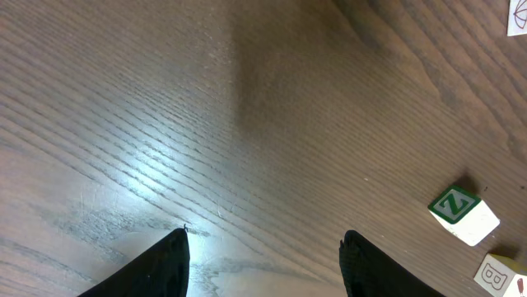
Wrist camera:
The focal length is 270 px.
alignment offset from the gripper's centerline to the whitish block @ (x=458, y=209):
Right 15.5 cm, down 6.4 cm
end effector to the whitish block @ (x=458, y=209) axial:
9.9 cm
